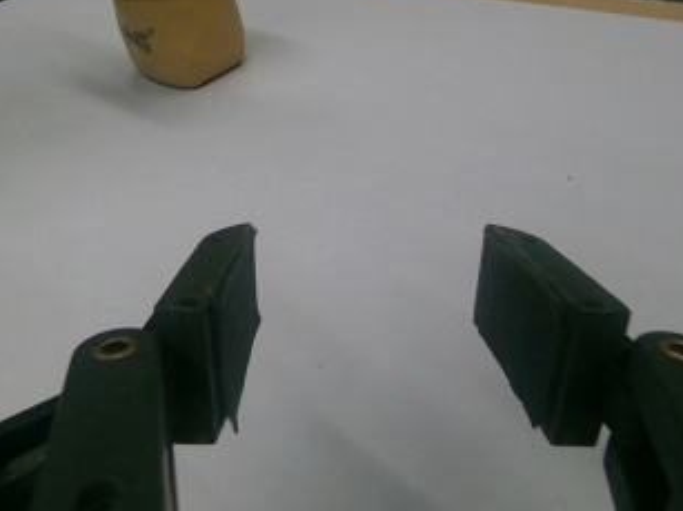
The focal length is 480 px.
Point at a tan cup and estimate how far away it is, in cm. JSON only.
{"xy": [179, 12], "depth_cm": 28.2}
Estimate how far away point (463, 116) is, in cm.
25.8
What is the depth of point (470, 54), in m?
0.307
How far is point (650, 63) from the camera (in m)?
0.274
